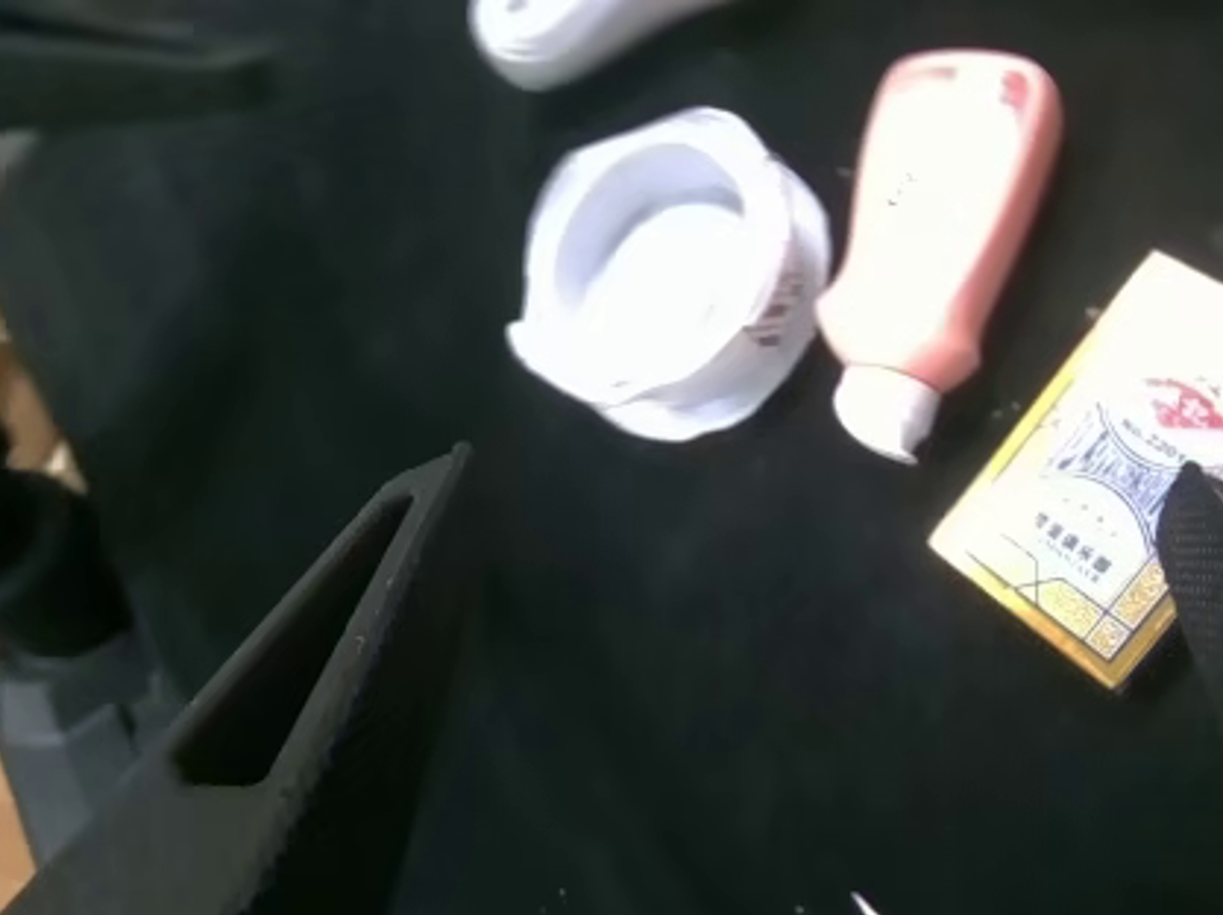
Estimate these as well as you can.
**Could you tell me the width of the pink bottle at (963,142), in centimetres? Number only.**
4.6

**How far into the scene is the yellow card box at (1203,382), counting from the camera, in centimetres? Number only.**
22.9

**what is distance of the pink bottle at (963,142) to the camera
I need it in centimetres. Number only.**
25.7

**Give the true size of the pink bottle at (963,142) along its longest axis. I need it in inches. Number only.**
4.3

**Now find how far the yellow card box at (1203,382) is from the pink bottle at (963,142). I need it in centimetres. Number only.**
9.1

